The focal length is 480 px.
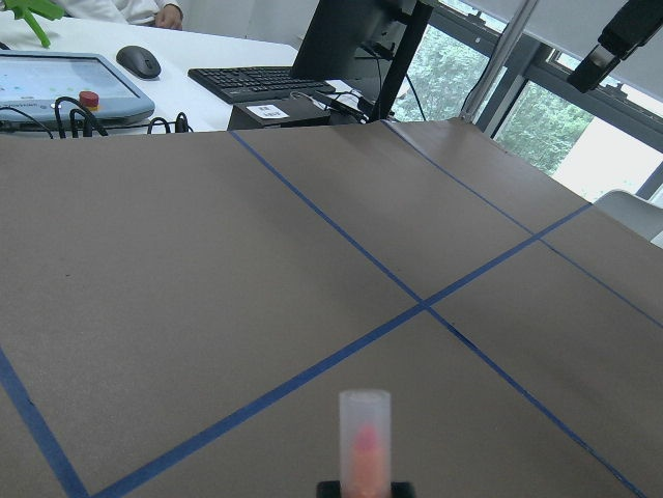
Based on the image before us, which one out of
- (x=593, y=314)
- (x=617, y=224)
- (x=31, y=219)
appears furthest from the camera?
(x=617, y=224)

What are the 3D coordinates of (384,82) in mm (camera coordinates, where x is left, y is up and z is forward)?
(-124, 391, 1116)

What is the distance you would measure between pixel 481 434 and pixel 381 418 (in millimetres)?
327

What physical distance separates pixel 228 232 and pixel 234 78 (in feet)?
2.45

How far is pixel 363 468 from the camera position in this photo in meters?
0.16

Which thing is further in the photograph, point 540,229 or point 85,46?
point 85,46

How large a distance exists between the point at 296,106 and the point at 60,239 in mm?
680

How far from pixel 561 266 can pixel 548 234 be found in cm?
10.0

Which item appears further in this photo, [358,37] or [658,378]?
[358,37]

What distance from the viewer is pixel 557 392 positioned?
534mm

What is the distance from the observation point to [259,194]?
2.043 ft

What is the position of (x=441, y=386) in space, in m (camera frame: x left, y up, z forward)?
(-0.109, -0.133, 0.474)

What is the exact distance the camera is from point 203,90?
3.518ft

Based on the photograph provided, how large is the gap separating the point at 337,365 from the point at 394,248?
0.797ft

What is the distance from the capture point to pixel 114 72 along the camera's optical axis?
901 millimetres

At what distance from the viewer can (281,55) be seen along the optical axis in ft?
4.93

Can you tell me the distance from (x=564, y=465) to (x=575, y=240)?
57.5 cm

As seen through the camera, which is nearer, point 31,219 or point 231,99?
point 31,219

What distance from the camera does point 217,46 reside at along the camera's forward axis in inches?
52.97

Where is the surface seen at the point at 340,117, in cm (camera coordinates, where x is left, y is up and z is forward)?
(-2.1, 31.9, 115.2)

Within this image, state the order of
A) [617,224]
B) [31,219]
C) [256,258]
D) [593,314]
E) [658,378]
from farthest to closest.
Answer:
[617,224], [593,314], [658,378], [256,258], [31,219]

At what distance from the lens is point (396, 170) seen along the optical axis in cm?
85.5

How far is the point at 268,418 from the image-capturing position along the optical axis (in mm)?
373
